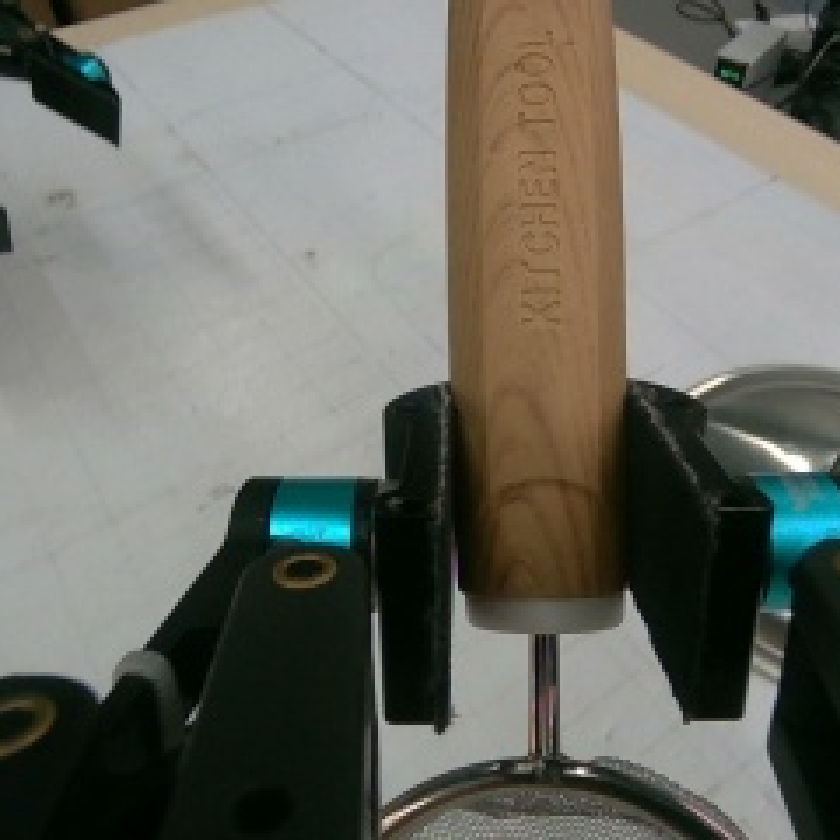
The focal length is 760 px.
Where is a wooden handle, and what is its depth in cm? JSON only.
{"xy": [533, 82], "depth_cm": 9.9}
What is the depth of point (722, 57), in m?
1.592
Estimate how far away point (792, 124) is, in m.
0.489
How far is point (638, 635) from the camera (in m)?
0.255
